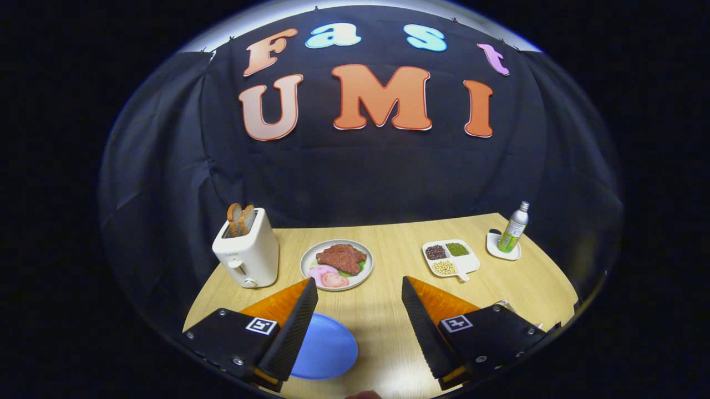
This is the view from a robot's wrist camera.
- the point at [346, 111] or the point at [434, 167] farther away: the point at [434, 167]
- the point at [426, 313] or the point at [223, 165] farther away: the point at [223, 165]
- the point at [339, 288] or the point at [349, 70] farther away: the point at [349, 70]
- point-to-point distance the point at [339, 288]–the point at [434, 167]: 582 mm
